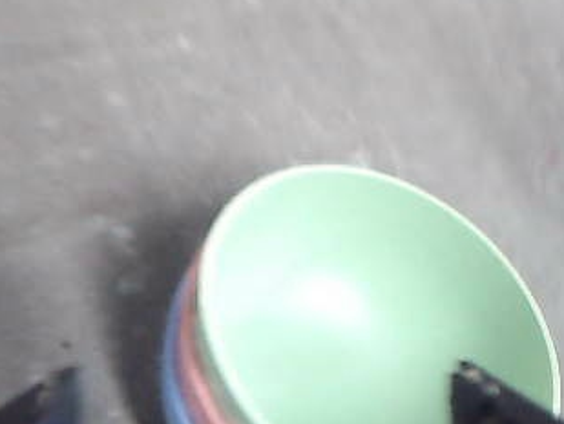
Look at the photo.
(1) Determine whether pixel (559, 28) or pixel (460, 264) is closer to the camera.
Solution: pixel (460, 264)
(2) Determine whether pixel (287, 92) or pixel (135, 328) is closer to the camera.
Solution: pixel (135, 328)
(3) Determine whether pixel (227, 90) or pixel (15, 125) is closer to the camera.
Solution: pixel (15, 125)
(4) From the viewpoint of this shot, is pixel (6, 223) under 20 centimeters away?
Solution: No
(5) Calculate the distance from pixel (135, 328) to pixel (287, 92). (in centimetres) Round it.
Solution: 21
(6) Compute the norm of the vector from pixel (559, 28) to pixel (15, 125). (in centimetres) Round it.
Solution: 47
